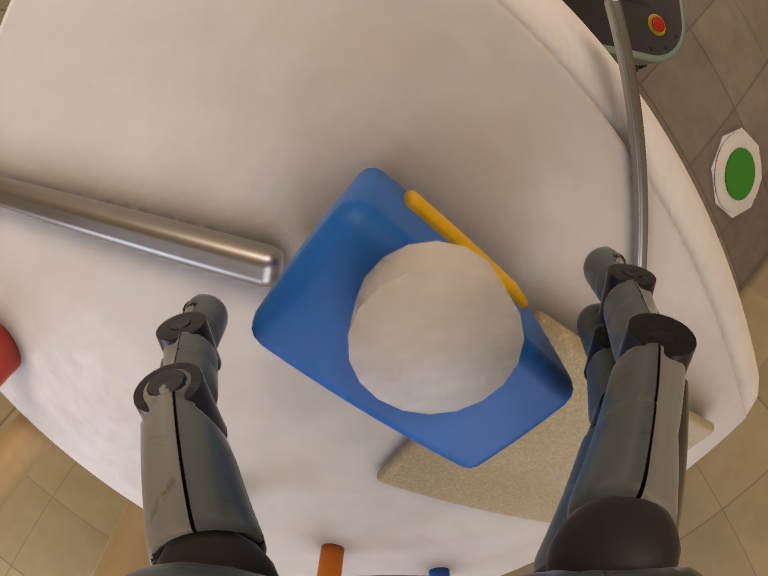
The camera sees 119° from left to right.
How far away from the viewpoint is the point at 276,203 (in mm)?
178

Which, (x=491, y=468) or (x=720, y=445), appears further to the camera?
(x=720, y=445)

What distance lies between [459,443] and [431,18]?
0.181 meters

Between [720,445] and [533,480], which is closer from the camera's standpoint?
[533,480]

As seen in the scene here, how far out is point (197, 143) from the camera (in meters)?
0.164

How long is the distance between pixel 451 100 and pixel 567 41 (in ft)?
0.247

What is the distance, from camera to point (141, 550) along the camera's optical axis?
1.422ft

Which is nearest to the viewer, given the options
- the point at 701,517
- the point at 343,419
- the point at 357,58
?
the point at 357,58

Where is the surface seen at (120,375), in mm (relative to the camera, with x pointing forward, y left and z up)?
(239, 211, -70)

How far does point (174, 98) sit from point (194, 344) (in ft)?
0.453

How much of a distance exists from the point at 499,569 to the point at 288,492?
31.0 cm

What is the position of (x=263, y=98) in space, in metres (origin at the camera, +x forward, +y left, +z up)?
(0.155, 0.058, 0.091)

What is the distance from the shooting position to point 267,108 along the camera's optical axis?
0.157 metres

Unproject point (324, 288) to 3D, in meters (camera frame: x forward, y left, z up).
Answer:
(0.103, 0.017, 0.000)

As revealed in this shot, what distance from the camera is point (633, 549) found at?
0.028m

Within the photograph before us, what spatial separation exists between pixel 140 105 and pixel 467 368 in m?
0.205

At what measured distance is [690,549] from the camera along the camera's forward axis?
24.26 inches

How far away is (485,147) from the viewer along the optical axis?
162 millimetres

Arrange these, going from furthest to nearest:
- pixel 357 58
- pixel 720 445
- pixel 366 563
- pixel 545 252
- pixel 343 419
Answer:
pixel 720 445 → pixel 366 563 → pixel 343 419 → pixel 545 252 → pixel 357 58

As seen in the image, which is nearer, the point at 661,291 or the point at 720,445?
the point at 661,291

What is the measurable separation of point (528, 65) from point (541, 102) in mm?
19

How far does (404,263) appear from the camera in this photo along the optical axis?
0.086m

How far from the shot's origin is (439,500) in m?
0.285
